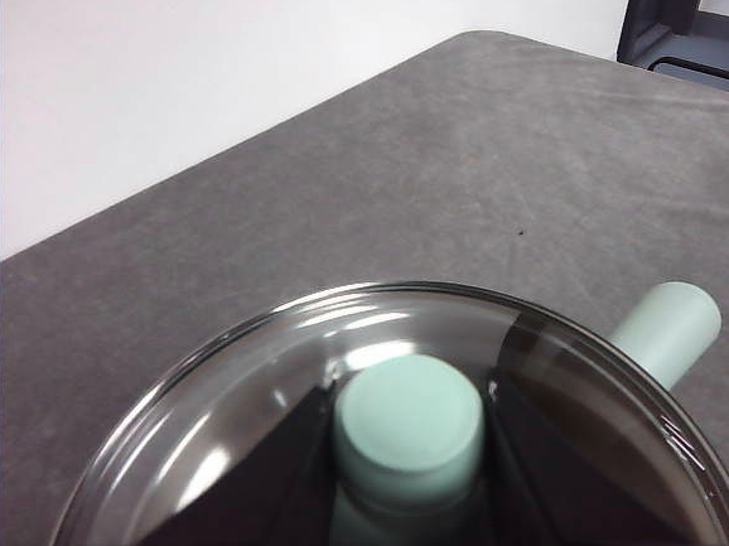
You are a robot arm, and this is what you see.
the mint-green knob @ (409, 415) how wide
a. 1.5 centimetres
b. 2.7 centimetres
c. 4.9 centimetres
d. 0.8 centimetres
b. 2.7 centimetres
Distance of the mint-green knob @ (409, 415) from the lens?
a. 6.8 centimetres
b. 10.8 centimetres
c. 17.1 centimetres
b. 10.8 centimetres
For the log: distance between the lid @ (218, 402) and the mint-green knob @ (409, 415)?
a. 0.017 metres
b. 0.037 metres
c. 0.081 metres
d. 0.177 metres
c. 0.081 metres
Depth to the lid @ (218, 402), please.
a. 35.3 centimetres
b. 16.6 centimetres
b. 16.6 centimetres
